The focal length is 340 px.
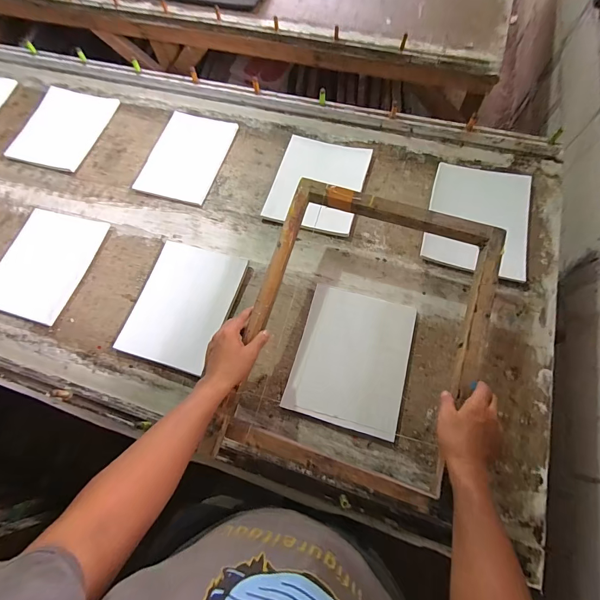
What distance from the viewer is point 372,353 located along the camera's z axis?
0.697 m

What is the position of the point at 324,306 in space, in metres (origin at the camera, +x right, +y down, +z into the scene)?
(0.050, 0.012, 0.725)

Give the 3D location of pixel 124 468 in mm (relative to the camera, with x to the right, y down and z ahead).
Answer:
(-212, 202, 416)

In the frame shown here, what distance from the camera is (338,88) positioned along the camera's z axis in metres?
1.414

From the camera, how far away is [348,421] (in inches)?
26.09

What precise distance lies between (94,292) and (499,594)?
0.850 meters

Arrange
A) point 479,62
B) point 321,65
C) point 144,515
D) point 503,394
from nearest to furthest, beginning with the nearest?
point 144,515, point 503,394, point 479,62, point 321,65

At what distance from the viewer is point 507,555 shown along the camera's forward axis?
42.0cm

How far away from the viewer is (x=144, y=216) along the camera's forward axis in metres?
0.833

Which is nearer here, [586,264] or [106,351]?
[106,351]

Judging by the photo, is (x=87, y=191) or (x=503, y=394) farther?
(x=87, y=191)

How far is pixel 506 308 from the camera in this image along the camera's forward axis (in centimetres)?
73.6

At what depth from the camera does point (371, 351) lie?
2.290 ft

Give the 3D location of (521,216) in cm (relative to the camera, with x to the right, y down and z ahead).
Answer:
(47.7, -18.2, 75.7)

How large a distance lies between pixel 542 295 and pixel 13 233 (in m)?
1.221

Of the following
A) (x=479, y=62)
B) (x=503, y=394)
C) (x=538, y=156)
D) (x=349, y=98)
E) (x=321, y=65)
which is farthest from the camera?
(x=349, y=98)

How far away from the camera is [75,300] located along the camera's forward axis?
2.491ft

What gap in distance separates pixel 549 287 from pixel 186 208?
2.736ft

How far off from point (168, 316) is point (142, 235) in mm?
232

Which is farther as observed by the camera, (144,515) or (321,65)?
(321,65)

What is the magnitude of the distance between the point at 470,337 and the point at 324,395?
0.281 m

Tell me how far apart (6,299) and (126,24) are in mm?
1093

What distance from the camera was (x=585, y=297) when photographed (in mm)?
1046
